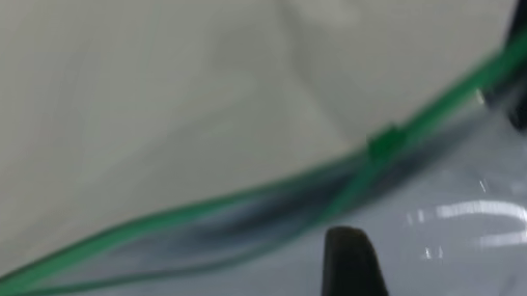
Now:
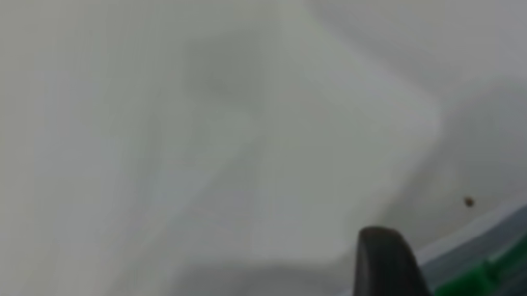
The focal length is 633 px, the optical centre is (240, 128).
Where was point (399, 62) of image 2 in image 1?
[368, 115]
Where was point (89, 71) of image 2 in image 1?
[103, 86]
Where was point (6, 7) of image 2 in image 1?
[38, 21]
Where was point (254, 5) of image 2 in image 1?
[252, 49]
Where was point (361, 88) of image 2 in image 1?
[333, 132]
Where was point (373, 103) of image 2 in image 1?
[342, 146]
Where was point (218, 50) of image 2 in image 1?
[216, 83]
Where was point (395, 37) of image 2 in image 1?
[367, 93]
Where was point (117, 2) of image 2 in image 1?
[135, 30]
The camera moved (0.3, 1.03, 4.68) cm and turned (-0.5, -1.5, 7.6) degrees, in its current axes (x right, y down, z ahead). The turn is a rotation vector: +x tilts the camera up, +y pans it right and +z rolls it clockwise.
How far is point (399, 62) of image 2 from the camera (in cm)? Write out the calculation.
In image 1: (368, 115)
Lens distortion: small
With the camera's turn undone = (368, 115) rotated by (0.5, 1.5, -7.6) degrees = (382, 91)
Disparity in y = 91 − 62 = 29 px
Pixels from centre = 91 − 128 = -37 px
Depth = (focal length × move down − pixels from centre × move ahead) / disparity = (633 × 1.03 − (-37) × 4.68) / 29 = (651.99 − (-173.16)) / 29 = 825.15 / 29 = 28.5 cm
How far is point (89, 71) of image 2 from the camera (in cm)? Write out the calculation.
In image 1: (103, 86)
Lens distortion: small
With the camera's turn undone = (103, 86) rotated by (0.5, 1.5, -7.6) degrees = (115, 98)
Disparity in y = 98 − 71 = 27 px
Pixels from centre = 98 − 128 = -30 px
Depth = (focal length × move down − pixels from centre × move ahead) / disparity = (633 × 1.03 − (-30) × 4.68) / 27 = (651.99 − (-140.4)) / 27 = 792.39 / 27 = 29.3 cm
